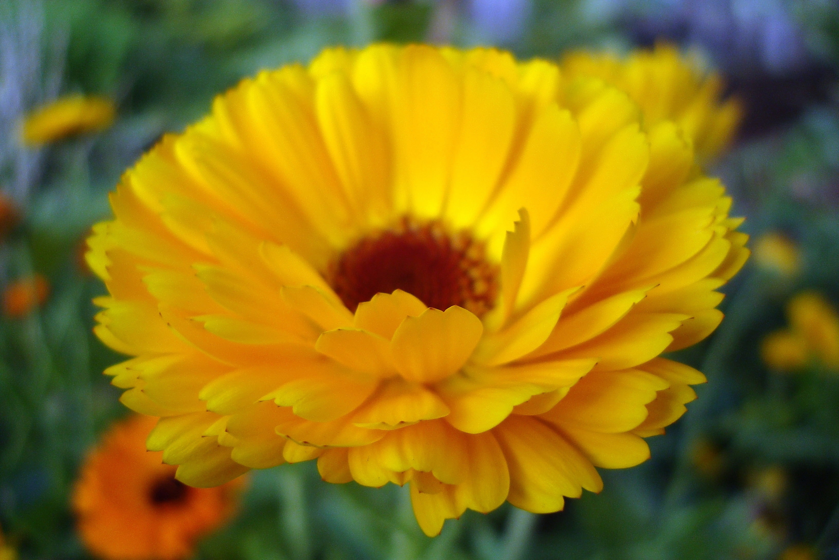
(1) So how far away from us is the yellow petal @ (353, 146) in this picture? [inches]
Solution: 3.5
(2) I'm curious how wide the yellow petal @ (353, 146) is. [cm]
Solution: 0.6
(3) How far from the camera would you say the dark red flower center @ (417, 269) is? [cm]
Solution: 9.9
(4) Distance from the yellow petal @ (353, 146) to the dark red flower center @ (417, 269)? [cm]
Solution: 1.8
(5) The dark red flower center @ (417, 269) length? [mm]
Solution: 20
